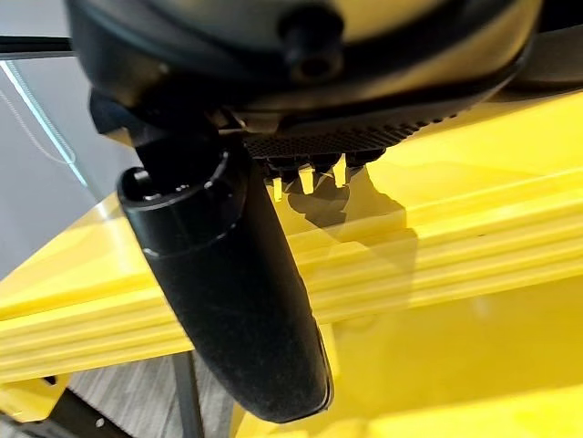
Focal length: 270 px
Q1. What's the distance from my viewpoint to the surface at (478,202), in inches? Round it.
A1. 5

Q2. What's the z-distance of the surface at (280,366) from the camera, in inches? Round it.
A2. 3

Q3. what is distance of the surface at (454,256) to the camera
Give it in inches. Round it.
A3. 5

